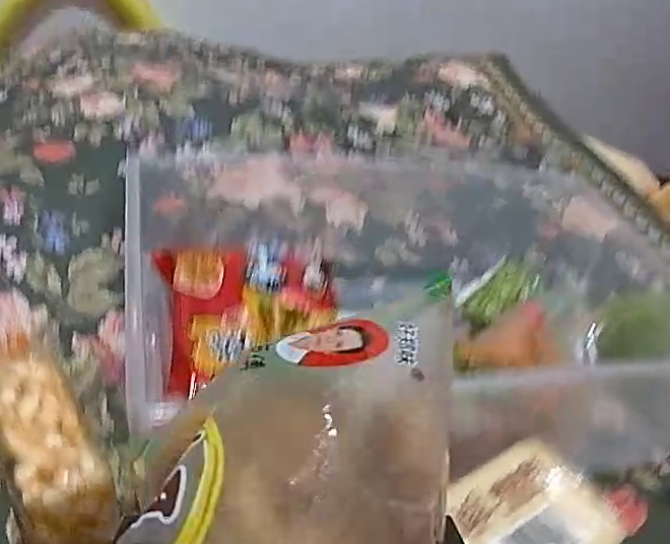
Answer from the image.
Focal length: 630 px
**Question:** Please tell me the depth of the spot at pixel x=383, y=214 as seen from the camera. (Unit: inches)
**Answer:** ~13.1 in

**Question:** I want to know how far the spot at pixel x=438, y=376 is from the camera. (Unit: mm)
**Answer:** ~99 mm

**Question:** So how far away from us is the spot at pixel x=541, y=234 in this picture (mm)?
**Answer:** ~372 mm

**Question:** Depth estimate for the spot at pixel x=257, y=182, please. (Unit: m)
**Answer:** ~0.295 m

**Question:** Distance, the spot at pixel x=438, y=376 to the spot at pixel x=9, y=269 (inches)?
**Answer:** ~10.5 in

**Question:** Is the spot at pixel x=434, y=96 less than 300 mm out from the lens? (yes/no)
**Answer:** No

